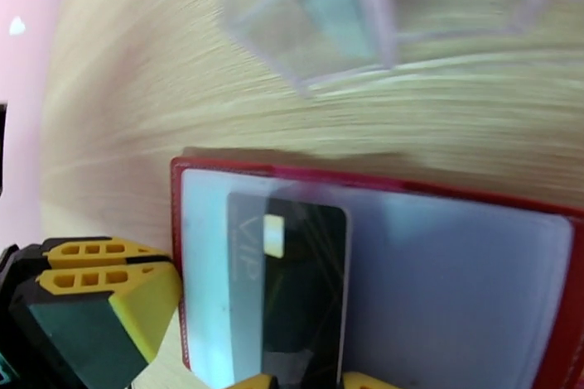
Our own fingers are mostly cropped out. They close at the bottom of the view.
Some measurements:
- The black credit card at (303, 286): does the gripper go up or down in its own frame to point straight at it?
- Up.
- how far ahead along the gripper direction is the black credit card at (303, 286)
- 18 millimetres.
